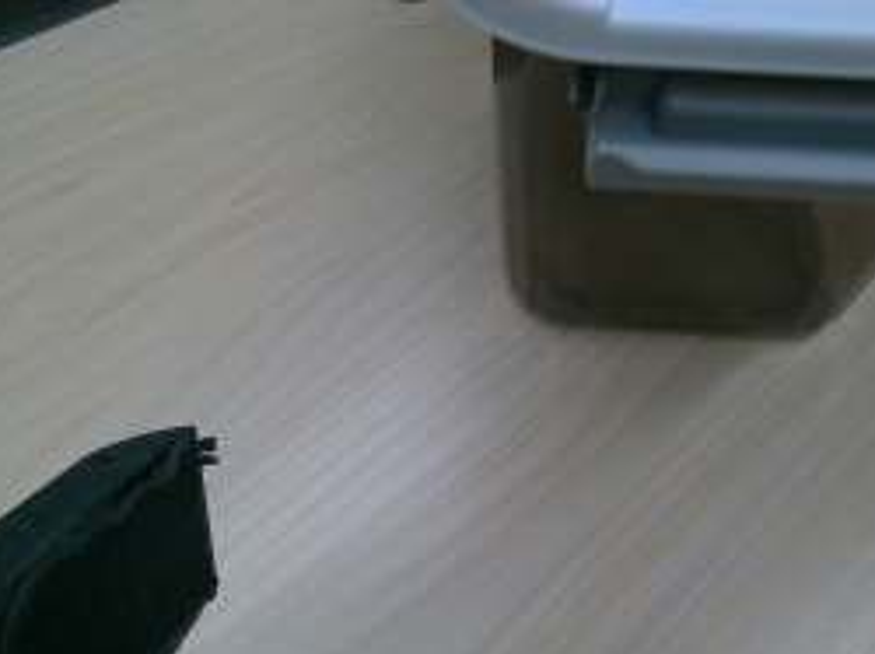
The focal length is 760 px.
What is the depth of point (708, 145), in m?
0.179
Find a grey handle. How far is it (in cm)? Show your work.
Position in the image: (705, 134)
Endpoints: (794, 198), (799, 82)
Apparent span = √((799 - 794)² + (198 - 82)²) = 116 px
Real span ≈ 2.5 cm
Depth = focal length · real span / apparent span = 760 · 2.5 / 116 = 16.4 cm
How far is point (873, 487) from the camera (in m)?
0.248
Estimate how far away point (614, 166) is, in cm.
17.8
